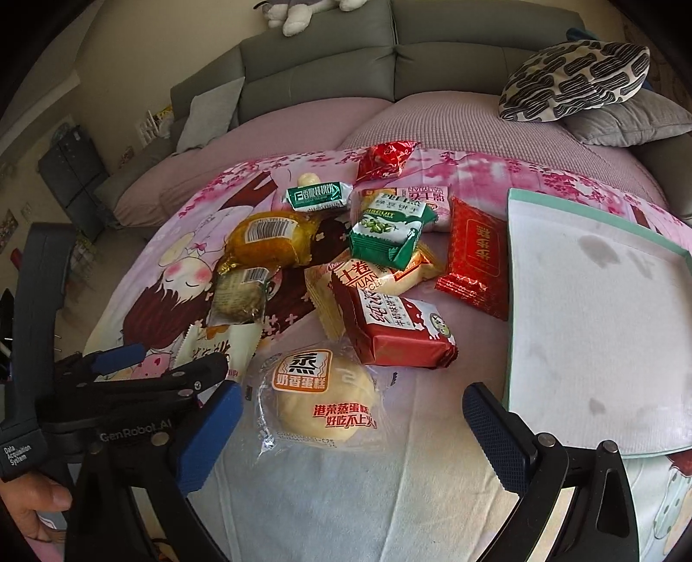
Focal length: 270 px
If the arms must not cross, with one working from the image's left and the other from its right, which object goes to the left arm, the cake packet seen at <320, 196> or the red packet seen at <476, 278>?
The cake packet
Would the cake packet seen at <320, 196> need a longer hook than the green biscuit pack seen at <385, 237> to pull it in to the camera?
Yes
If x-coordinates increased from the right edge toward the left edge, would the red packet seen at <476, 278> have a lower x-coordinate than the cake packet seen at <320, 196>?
Yes
